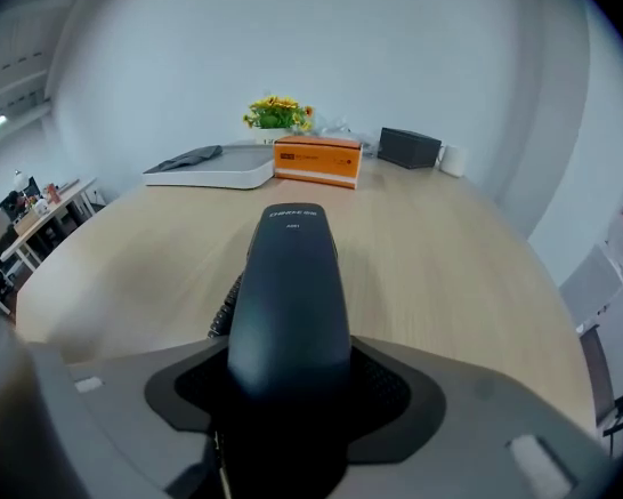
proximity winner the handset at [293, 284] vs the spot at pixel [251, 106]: the handset at [293, 284]
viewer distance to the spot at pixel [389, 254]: 185 millimetres
